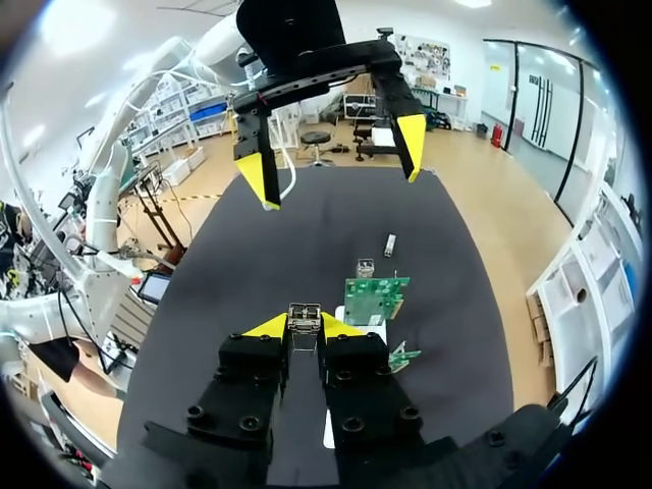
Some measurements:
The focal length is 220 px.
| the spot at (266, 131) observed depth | 6 inches |
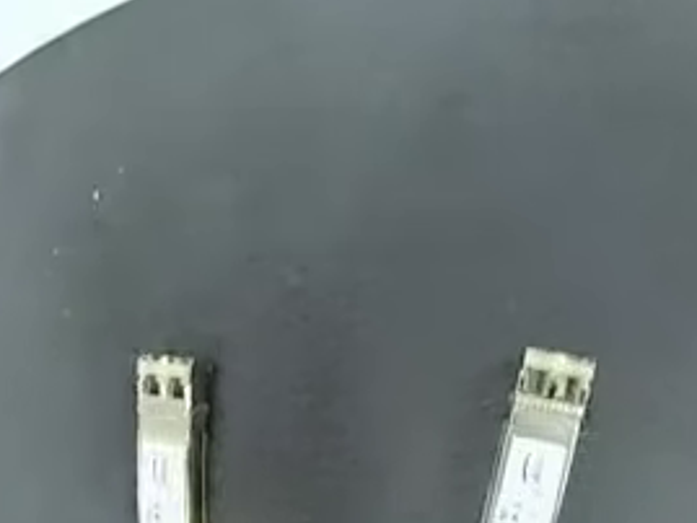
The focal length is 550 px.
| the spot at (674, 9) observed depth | 5 inches |
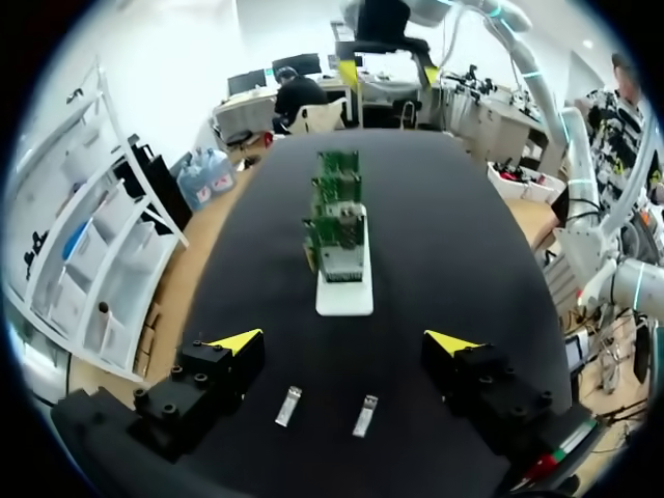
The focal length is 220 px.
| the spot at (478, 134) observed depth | 64 inches |
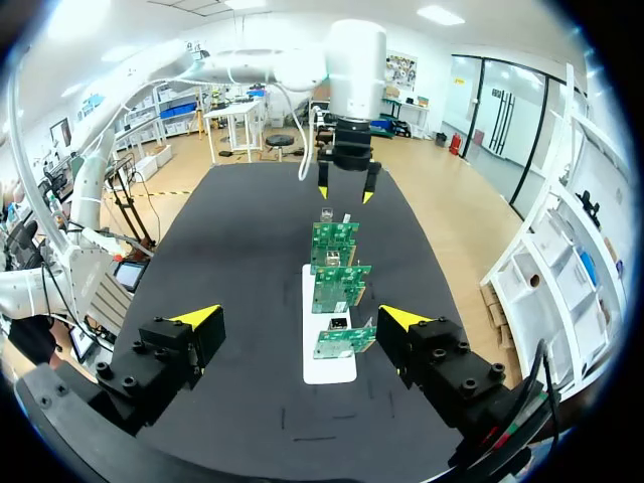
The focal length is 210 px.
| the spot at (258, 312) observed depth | 14 inches |
